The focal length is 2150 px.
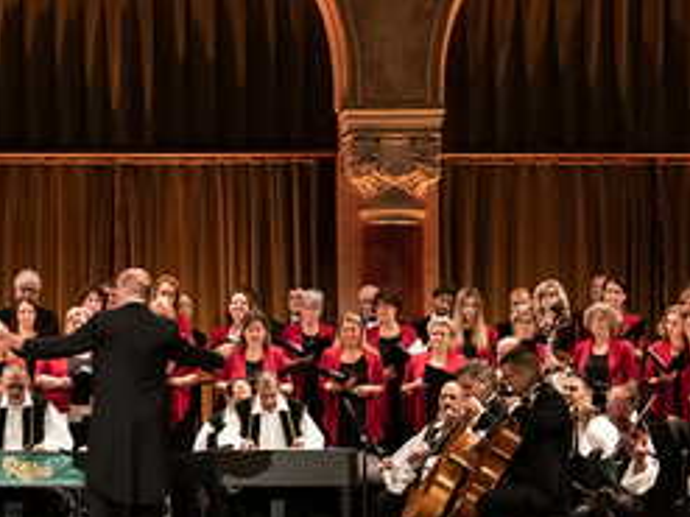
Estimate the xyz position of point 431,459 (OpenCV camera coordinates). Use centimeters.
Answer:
(40, 95, 1024)

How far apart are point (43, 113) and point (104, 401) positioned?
22.1 feet

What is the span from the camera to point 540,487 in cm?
984

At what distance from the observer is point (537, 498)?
9803 mm

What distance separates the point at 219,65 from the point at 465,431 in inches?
267

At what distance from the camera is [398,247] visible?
47.6 feet

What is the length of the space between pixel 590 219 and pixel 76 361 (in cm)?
565

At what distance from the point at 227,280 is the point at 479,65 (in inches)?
95.7

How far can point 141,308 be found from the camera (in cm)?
938

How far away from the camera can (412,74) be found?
14.5 m

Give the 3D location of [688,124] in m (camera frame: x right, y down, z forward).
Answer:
(2.49, -0.97, 16.25)

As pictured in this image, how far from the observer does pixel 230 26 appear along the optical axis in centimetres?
1588

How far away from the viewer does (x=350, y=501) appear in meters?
11.3

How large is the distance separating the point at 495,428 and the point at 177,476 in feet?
5.24

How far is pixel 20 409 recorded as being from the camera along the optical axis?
37.6 feet

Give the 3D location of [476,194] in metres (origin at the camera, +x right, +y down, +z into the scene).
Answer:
(0.95, -0.47, 16.06)

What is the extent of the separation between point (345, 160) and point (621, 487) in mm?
4048

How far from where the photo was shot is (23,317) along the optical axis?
11.6 meters
